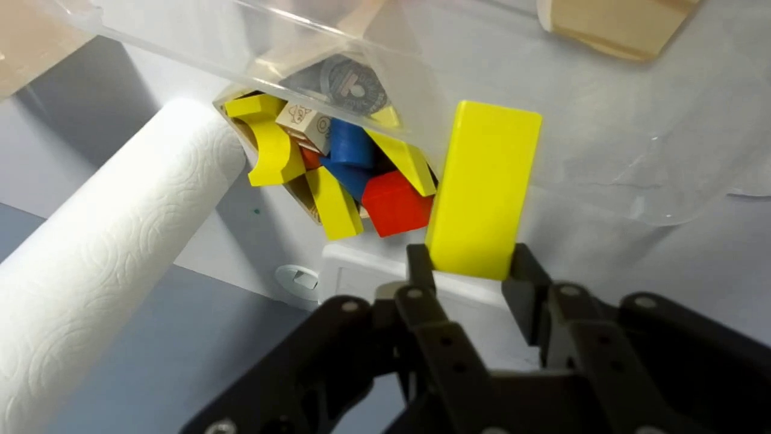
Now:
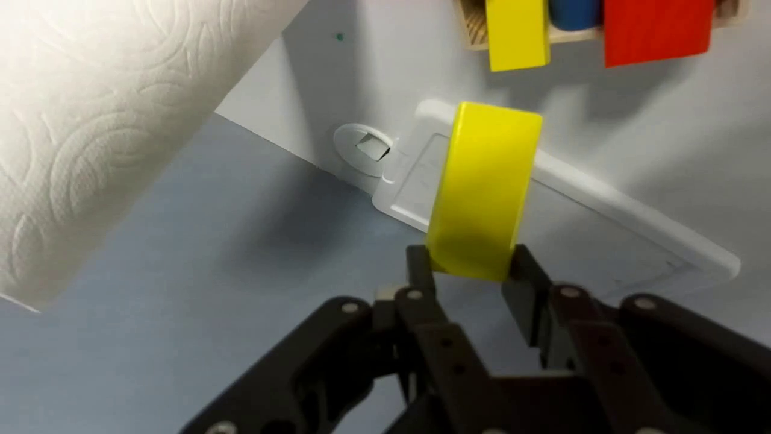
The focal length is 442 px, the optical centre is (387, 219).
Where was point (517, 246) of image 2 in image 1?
on the gripper
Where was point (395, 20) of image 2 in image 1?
[289, 198]
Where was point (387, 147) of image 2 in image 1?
[315, 279]
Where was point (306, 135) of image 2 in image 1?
[255, 276]
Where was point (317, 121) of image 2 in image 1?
[260, 266]
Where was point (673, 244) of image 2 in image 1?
hidden
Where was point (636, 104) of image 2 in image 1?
hidden
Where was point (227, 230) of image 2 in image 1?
[195, 366]
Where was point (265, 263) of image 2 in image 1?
hidden
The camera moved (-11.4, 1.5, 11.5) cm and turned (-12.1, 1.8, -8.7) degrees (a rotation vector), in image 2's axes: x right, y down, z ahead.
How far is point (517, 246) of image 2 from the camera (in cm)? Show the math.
Match in image 1: it moves with the camera, so can't triangulate
Depth ≈ 16.2 cm
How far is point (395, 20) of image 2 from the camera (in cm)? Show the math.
Match in image 1: (289, 198)
Lens distortion: small
Corrected for the turn = (289, 198) rotated by (12.1, -1.8, 8.7) degrees = (282, 85)
Shift in x = 282 - 395 = -113 px
Pixels from centre = 282 - 387 = -105 px
Depth = (focal length × move right - pixels from centre × move ahead) / shift = (442 × (-11.4) - (-105) × 11.5) / (-113) = (-5038.8 - (-1207.5)) / (-113) = -3831.3 / (-113) = 33.9 cm
